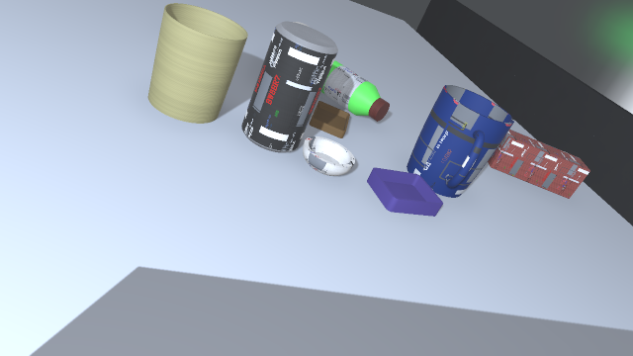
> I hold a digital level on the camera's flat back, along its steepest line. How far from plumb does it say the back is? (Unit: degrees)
28 degrees
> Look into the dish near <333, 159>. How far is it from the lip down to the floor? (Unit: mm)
15 mm
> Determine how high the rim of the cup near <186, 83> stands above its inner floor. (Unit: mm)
93 mm
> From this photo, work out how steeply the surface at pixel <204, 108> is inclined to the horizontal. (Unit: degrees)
87 degrees
